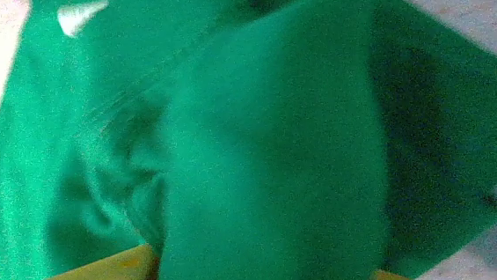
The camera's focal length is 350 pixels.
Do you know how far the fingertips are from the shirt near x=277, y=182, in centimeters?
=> about 3.9 cm
